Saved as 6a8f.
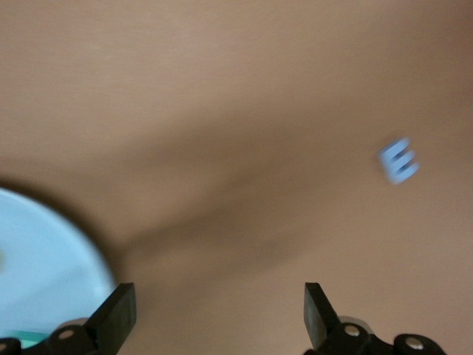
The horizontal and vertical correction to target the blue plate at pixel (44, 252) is 5.6 inches left and 0.0 inches up.
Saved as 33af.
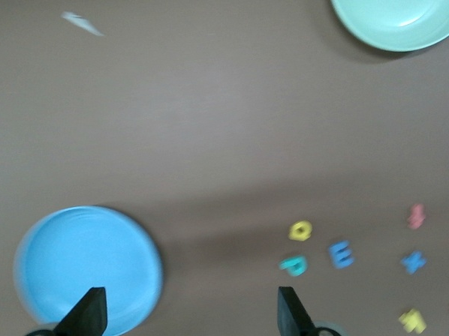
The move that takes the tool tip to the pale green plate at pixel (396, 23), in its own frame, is 10.2 inches right, 10.1 inches up and 9.7 inches forward.
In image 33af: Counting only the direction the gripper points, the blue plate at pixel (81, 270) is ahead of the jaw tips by 10.0 inches.
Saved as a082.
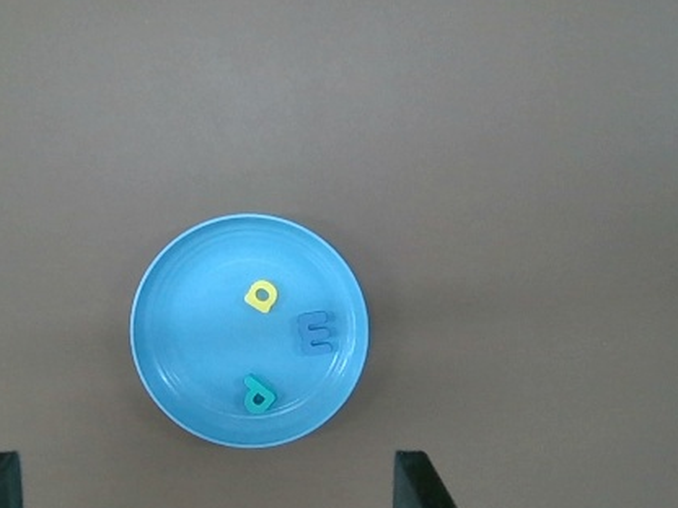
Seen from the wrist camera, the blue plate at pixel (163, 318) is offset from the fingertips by 2.5 inches left.
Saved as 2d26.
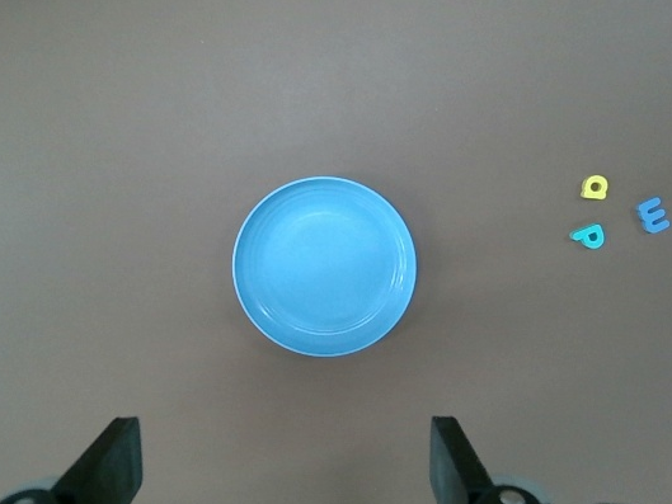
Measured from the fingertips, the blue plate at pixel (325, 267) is 15.2 inches away.
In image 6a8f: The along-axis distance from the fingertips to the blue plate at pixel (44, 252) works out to 2.3 inches.
